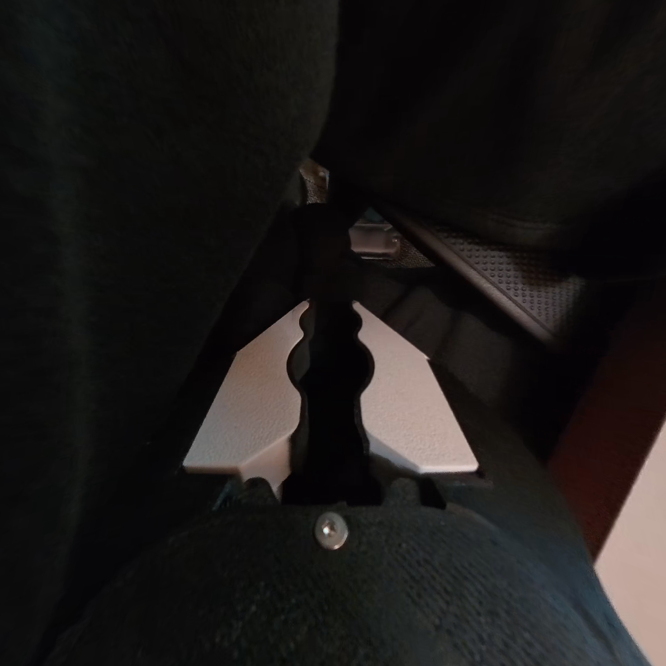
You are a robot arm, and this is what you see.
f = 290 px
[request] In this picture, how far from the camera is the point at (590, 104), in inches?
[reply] Roughly 2.9 inches
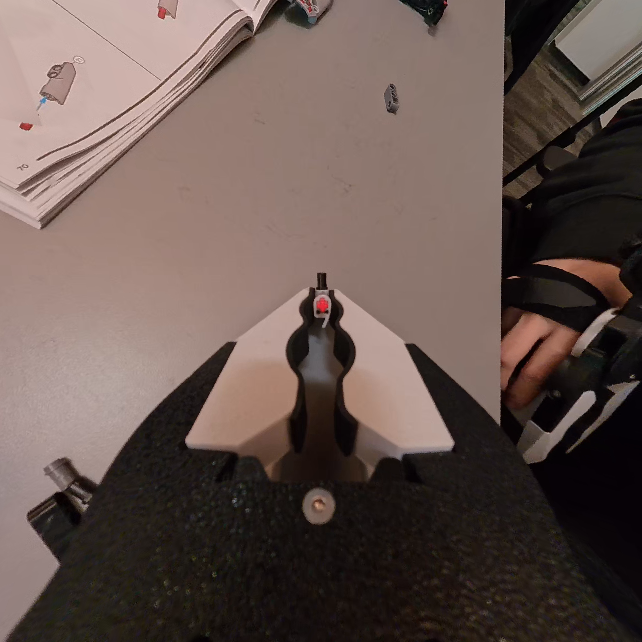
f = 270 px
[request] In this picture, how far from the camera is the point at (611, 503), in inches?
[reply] Roughly 8.2 inches
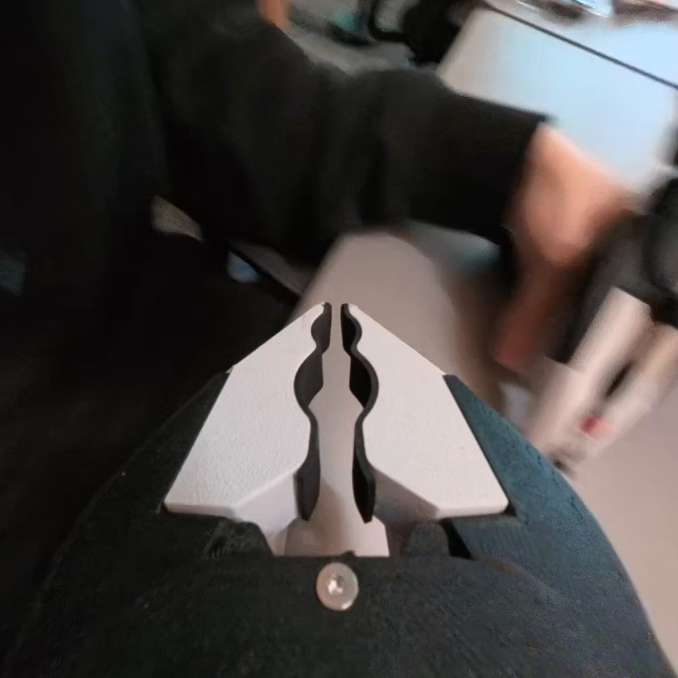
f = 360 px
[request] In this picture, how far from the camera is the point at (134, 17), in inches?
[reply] Roughly 6.8 inches
